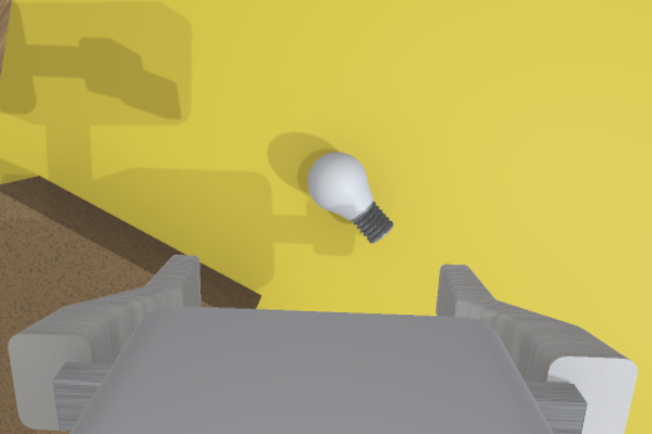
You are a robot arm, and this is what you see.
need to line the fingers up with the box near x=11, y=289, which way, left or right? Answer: Left
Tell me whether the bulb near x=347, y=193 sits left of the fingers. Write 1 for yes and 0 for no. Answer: 0
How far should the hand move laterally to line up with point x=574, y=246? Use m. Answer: Right: 0.114 m
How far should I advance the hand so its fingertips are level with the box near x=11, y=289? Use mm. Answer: 68 mm
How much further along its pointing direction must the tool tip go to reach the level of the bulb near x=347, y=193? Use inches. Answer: 3.1 in
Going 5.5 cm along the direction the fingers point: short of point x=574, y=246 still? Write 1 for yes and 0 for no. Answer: 1
